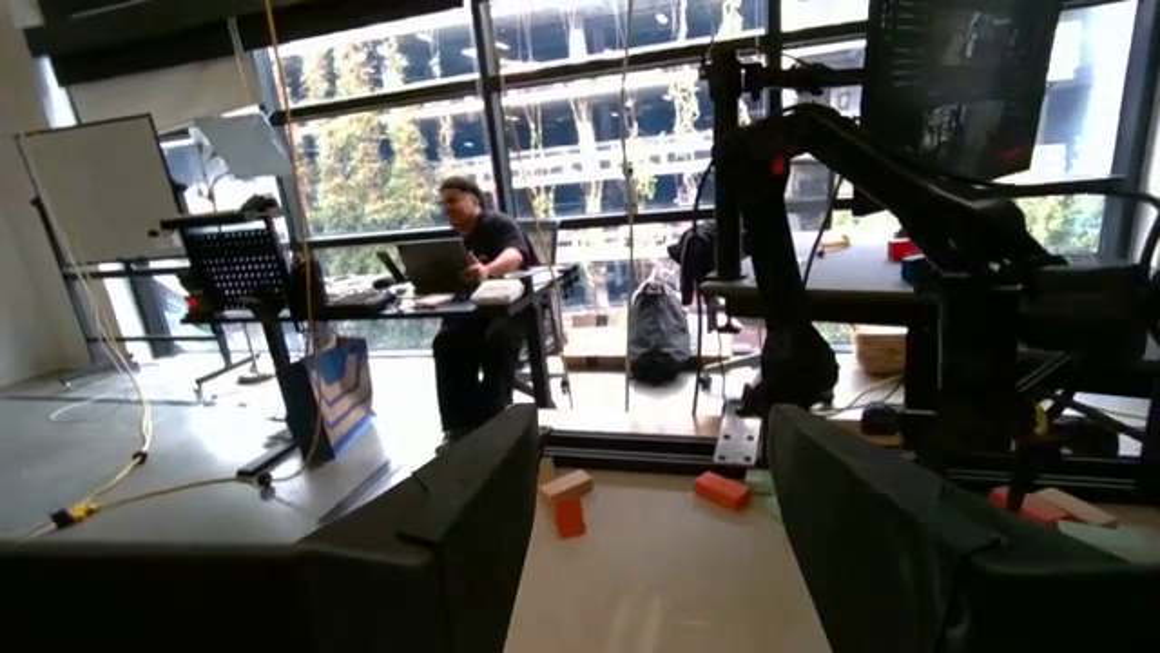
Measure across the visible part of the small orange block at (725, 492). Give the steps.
Actual span ≈ 5.9 cm
Edges: (697, 482), (746, 500)
Apparent span = sqrt((746 - 697)^2 + (500 - 482)^2) = 52 px
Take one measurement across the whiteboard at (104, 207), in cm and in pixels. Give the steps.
Actual span ≈ 81.0 cm
Edges: (90, 123), (113, 259)
Apparent span = sqrt((113 - 90)^2 + (259 - 123)^2) = 138 px
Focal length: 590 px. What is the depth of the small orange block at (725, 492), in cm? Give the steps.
Distance from the camera = focal length * actual span / apparent span = 590 * 5.9 / 52 = 66.9 cm
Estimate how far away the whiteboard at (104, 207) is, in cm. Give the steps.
Distance from the camera = focal length * actual span / apparent span = 590 * 81.0 / 138 = 346.3 cm
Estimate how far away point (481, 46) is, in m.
3.224
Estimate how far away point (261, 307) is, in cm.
229.2
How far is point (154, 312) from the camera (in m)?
4.273
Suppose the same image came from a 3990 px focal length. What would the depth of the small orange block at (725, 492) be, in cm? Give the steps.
Distance from the camera = focal length * actual span / apparent span = 3990 * 5.9 / 52 = 452.7 cm
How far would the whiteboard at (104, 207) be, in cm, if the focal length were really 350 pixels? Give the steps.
Distance from the camera = focal length * actual span / apparent span = 350 * 81.0 / 138 = 205.4 cm
